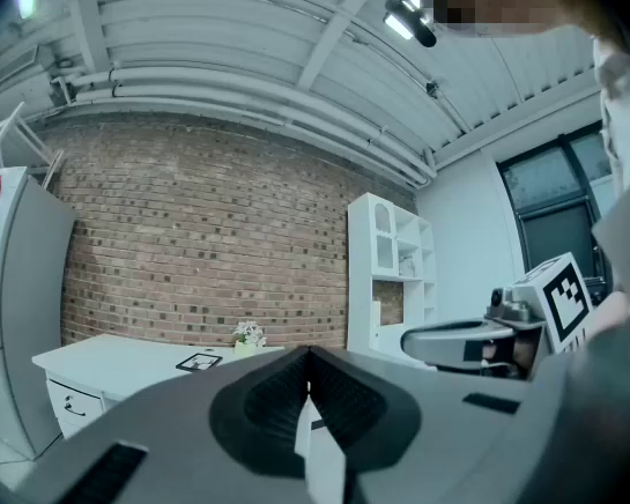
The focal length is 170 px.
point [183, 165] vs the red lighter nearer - Not visible
